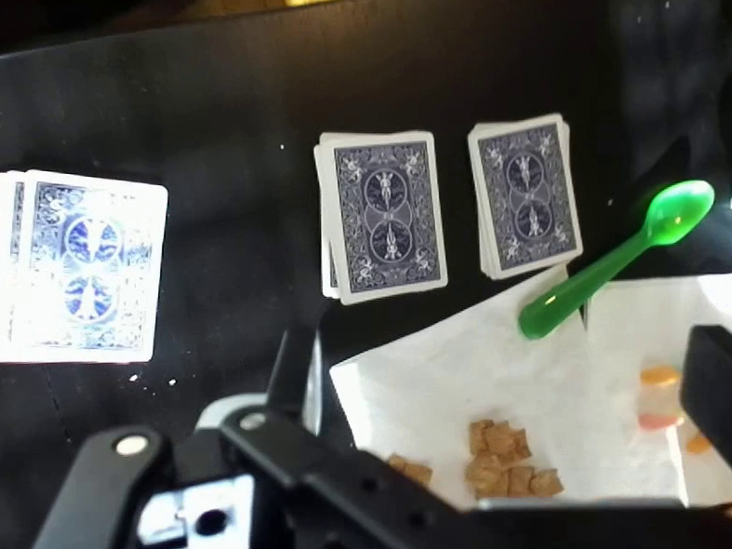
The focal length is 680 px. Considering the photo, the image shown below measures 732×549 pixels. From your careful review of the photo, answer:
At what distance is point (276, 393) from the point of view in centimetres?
12.7

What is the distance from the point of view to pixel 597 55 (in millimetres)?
411

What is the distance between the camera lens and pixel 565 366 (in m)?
0.423

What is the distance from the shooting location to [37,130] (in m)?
0.322

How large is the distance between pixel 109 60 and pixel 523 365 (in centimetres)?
28.2

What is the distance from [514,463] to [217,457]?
0.334m

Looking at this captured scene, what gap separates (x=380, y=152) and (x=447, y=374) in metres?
0.134

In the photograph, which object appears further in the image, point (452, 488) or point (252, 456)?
point (452, 488)

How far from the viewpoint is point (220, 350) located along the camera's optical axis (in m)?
0.360

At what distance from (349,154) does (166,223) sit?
10.2 centimetres

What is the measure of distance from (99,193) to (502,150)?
0.726ft

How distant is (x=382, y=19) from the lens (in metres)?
0.367

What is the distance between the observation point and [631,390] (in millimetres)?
440

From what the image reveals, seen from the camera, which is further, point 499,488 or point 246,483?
point 499,488

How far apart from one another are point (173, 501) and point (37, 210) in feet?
0.844

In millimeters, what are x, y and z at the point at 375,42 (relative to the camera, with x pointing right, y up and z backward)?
(5, 125, -368)

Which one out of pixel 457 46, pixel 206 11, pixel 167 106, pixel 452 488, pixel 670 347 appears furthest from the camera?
pixel 206 11

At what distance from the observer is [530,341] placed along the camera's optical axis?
414mm

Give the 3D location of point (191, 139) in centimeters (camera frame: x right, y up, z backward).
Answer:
(-8.8, 6.8, -34.4)

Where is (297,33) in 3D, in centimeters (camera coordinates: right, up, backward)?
(-3.6, 12.5, -35.4)

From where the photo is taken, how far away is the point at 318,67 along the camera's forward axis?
0.359m

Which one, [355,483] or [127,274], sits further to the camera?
[127,274]

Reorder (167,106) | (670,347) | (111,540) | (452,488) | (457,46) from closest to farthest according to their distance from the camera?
(111,540)
(167,106)
(457,46)
(452,488)
(670,347)
